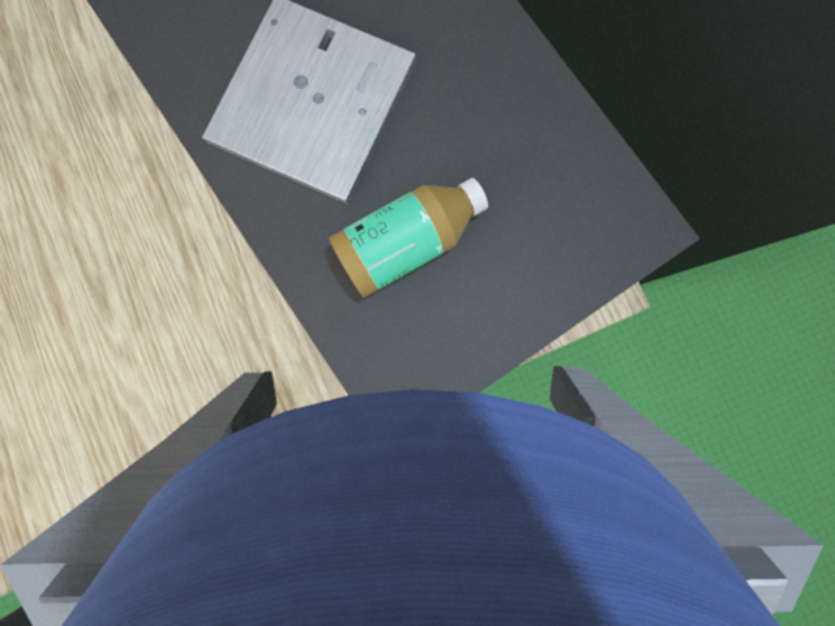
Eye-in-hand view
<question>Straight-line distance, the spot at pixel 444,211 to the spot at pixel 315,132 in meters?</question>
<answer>0.158 m</answer>
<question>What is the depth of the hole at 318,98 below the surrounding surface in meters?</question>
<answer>0.009 m</answer>
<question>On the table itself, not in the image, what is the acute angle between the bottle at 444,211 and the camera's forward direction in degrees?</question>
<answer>63 deg</answer>
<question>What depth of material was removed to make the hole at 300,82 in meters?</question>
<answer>0.011 m</answer>
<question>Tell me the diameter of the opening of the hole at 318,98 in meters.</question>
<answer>0.012 m</answer>
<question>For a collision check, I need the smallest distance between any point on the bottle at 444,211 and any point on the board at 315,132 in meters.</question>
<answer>0.034 m</answer>
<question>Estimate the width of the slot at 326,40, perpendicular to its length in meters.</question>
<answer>0.010 m</answer>
